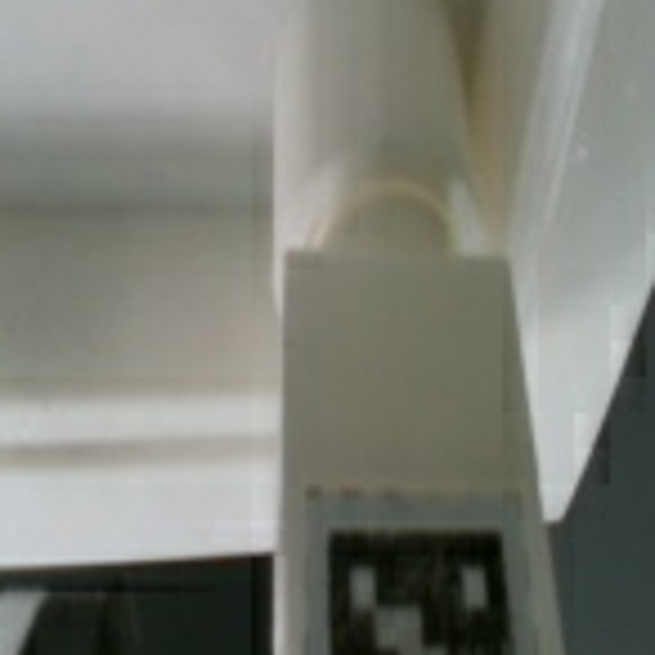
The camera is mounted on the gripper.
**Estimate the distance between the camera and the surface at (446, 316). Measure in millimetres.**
92 mm

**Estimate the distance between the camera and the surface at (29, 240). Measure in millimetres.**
137 mm

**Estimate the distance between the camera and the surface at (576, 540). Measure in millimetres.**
215 mm

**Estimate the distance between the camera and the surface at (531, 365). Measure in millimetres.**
124 mm

